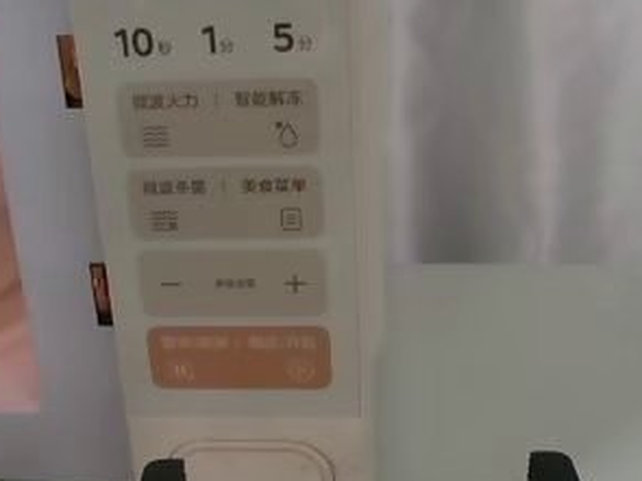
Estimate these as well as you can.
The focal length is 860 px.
The control panel at x=216, y=136 is at a depth of 9.8 inches.
The z-distance from the camera to the spot at x=529, y=432 is 15.0 inches.
Depth comparison of the spot at x=619, y=299 and the spot at x=7, y=192: the farther is the spot at x=619, y=299.
Measured from the camera, the spot at x=566, y=11 is 22.0 inches away.
A straight line from the control panel at x=216, y=136 to the spot at x=619, y=299 would be 12.5 inches long.
The spot at x=542, y=331 is farther from the camera than the spot at x=151, y=347 by 7.2 inches.
The 3D distance between the spot at x=542, y=331 and the spot at x=7, y=192 comes to 11.8 inches.
